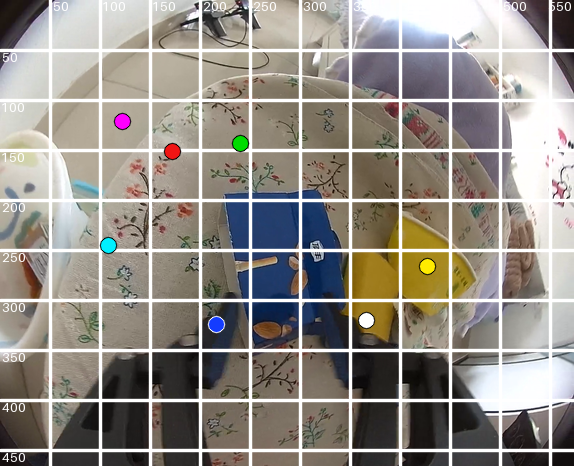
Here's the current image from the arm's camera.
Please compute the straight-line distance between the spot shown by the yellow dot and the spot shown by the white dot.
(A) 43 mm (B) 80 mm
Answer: B
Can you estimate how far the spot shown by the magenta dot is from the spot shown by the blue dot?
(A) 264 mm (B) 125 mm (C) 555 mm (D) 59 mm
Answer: C
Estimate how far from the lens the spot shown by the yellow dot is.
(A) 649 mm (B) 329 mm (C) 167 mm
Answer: C
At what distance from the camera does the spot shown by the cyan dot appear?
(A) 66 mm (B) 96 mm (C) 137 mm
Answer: B
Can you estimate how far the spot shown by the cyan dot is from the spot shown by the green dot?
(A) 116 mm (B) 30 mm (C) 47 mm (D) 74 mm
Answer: A
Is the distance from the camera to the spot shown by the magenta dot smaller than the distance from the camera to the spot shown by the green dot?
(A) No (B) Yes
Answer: A
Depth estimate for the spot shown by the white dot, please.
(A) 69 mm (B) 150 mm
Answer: B
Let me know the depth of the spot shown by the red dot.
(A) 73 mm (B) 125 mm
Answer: B
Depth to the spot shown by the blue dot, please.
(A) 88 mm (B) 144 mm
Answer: A
